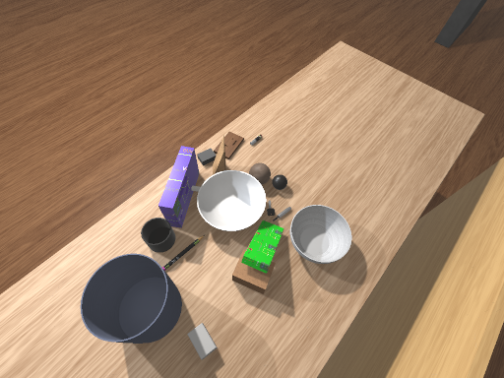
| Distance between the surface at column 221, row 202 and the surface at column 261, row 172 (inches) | 5 in |
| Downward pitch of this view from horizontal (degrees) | 59° |
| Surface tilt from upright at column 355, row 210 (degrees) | 90° |
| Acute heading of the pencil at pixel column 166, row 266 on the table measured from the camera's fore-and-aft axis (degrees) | 41° |
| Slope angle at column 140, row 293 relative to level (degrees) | 0° |
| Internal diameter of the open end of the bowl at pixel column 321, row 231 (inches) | 5 in |
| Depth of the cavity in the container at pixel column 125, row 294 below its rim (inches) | 6 in |
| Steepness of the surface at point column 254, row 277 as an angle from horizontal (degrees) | 1° |
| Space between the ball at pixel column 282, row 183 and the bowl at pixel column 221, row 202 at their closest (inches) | 2 in |
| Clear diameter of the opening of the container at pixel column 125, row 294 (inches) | 5 in |
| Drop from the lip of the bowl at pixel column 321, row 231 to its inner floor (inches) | 2 in |
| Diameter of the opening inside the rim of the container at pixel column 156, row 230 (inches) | 2 in |
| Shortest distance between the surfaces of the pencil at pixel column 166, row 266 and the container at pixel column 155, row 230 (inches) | 1 in |
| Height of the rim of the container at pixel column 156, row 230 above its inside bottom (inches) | 2 in |
